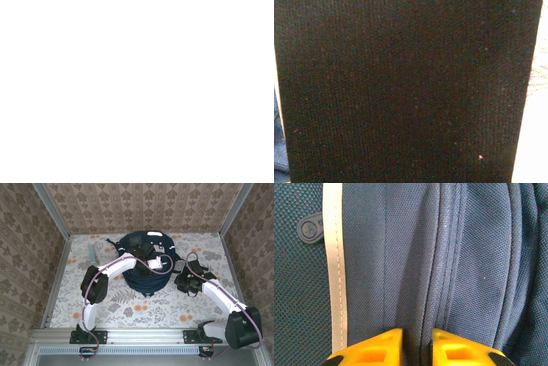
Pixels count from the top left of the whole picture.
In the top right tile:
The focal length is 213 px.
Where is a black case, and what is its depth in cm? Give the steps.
Pixel: (402, 105)
Edges: (281, 105), (524, 105)
Size in pixels = 524 - 281 = 243 px
Actual size: about 6.4 cm
Depth = focal length * actual size / size in pixels = 213 * 6.4 / 243 = 5.6 cm
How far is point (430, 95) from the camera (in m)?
0.06
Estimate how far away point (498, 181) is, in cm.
5.9
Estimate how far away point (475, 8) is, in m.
0.05
